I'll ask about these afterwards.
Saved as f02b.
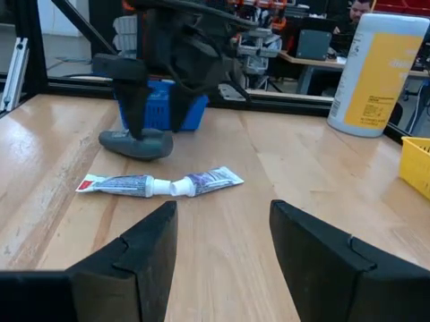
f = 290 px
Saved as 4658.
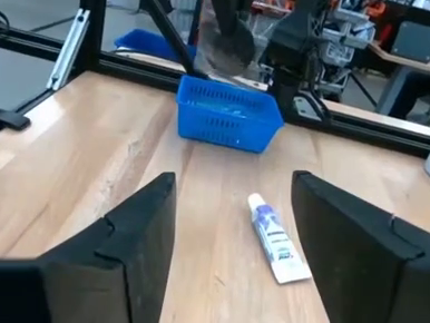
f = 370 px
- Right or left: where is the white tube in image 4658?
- Right
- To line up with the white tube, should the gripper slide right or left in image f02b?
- Left
